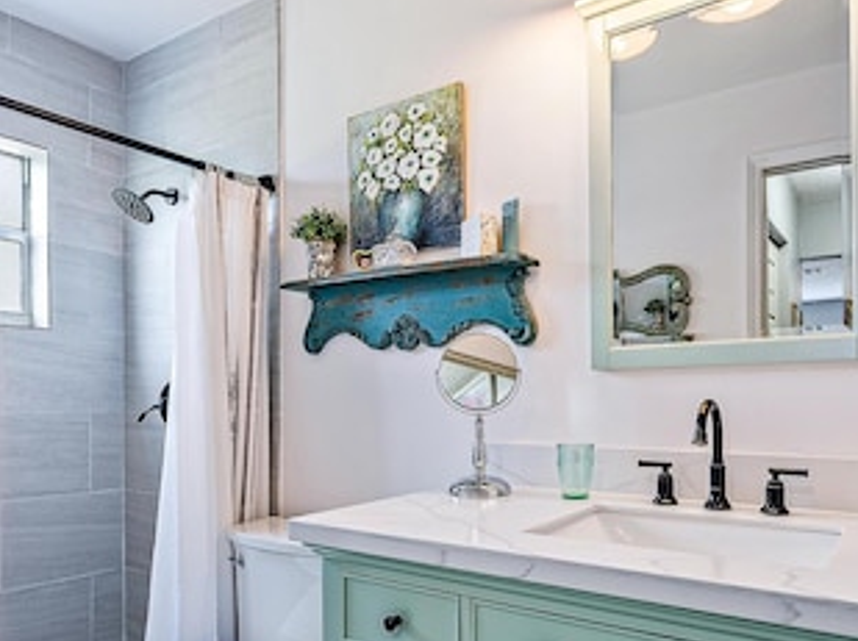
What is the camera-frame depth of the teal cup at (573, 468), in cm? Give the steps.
Opposite edges: (575, 442), (575, 500)
Real span across the line of sight ≈ 13.2 cm
Apparent span = 500 - 442 = 58 px
Focal length ≈ 670 px
Distance from the camera = focal length · real span / apparent span = 670 · 13.2 / 58 = 152.5 cm
